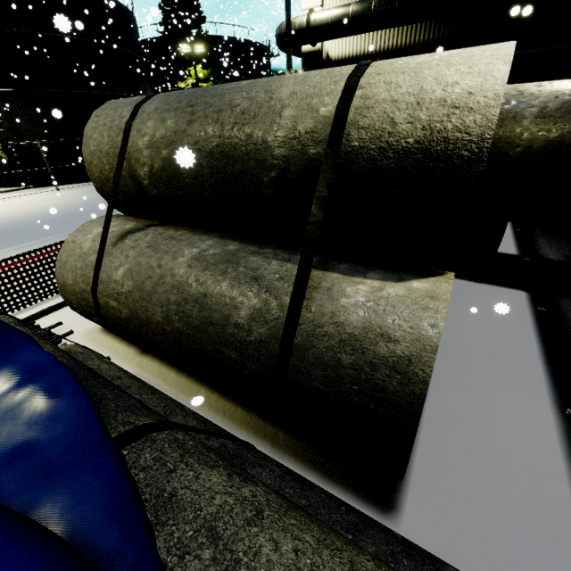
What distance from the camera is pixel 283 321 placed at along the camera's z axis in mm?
2637

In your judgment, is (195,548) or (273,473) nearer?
(195,548)

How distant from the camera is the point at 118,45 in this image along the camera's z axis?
22.4m

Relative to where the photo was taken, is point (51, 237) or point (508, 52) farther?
point (51, 237)

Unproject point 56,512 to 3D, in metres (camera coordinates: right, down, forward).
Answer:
(-0.81, 0.80, 1.01)

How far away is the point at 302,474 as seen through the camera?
298cm

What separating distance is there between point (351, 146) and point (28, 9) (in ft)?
90.9

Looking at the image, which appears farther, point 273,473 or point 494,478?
point 494,478

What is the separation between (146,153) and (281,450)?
408cm

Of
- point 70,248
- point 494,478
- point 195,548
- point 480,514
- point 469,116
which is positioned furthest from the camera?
point 70,248

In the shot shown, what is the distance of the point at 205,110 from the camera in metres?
3.34

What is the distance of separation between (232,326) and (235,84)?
2.88 metres

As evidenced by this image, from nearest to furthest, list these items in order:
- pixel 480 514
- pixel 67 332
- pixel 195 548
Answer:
pixel 195 548 < pixel 480 514 < pixel 67 332

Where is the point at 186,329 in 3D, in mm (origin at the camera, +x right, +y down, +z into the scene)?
(-1109, 492, 3184)

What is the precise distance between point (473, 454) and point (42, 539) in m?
3.72

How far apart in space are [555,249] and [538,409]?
3.70 m

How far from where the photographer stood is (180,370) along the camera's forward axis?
14.2 feet

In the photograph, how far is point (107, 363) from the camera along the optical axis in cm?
341

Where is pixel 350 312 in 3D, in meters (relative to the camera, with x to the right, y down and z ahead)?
(0.55, 0.23, 2.43)

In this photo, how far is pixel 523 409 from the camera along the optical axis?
11.5ft

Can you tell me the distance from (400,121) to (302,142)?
0.87 m

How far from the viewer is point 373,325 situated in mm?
2309

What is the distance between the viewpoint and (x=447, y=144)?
2.12 meters
